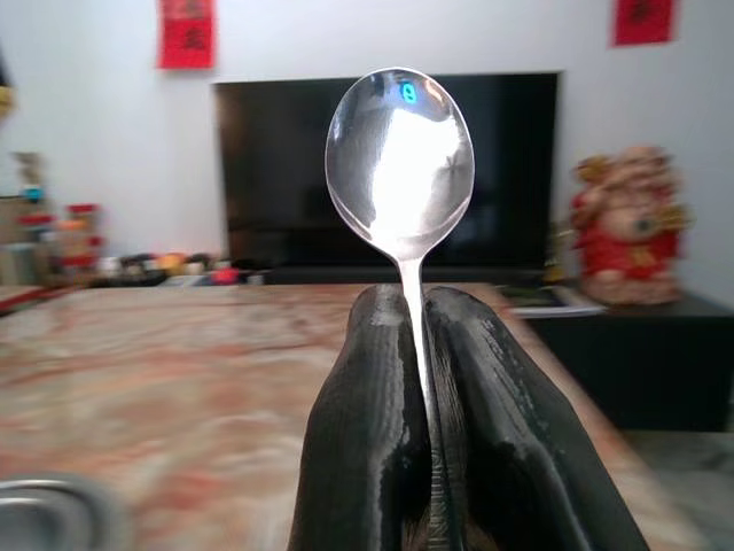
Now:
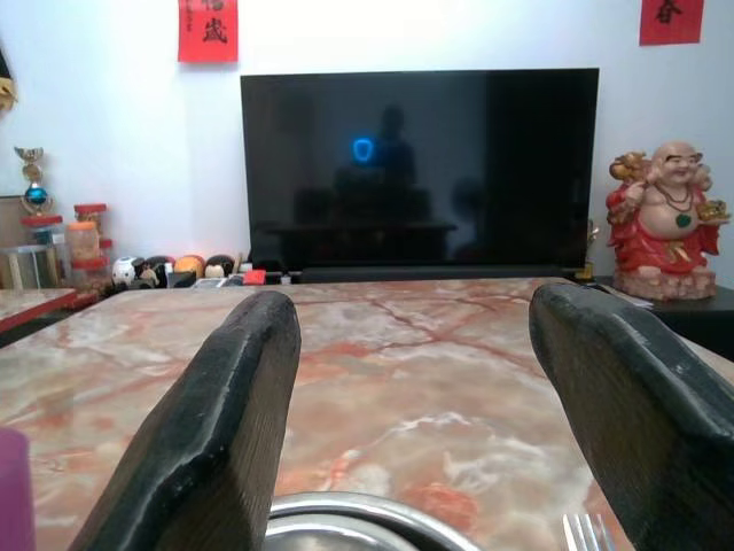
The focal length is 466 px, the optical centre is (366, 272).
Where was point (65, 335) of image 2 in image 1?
[3, 331]
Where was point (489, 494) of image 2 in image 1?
[233, 481]
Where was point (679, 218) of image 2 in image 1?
[638, 222]
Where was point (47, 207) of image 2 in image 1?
[40, 207]
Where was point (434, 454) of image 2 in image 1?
[219, 446]
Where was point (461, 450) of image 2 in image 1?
[245, 444]
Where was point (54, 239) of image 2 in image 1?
[46, 237]
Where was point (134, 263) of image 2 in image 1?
[122, 260]
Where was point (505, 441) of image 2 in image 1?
[289, 438]
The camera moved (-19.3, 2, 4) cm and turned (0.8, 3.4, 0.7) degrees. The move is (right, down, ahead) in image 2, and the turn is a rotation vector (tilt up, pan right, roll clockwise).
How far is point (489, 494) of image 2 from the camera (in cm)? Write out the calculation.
Match in image 1: (233, 481)
Lens distortion: small
With the camera's turn undone = (233, 481) rotated by (-0.8, -3.4, -0.7) degrees = (204, 495)
Disparity in x = 204 − 489 = -285 px
Pixels from centre = 204 − 366 = -162 px
Depth = (focal length × move right − pixels from centre × move ahead) / disparity = (466 × (-19.3) − (-162) × 4) / (-285) = (-8993.8 − (-648)) / (-285) = -8345.8 / (-285) = 29.3 cm
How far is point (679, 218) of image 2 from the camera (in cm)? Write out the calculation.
Match in image 1: (638, 222)
Lens distortion: small
With the camera's turn undone = (638, 222) rotated by (-0.8, -3.4, -0.7) degrees = (601, 227)
Disparity in x = 601 − 679 = -78 px
Pixels from centre = 601 − 366 = 235 px
Depth = (focal length × move right − pixels from centre × move ahead) / disparity = (466 × (-19.3) − 235 × 4) / (-78) = (-8993.8 − 940) / (-78) = -9933.8 / (-78) = 127.4 cm
